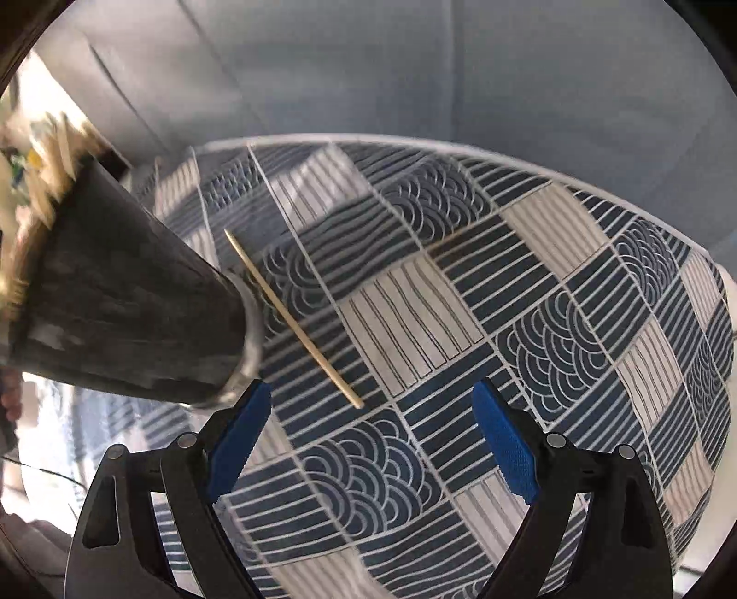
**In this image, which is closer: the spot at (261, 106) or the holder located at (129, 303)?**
The holder located at (129, 303).

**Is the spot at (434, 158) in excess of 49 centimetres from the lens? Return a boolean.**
False

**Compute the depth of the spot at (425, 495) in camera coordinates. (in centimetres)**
14.2 centimetres.

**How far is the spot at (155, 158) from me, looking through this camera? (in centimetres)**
32.0 centimetres.

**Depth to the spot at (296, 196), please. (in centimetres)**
22.9 centimetres.

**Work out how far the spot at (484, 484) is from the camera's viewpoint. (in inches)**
5.4 inches.

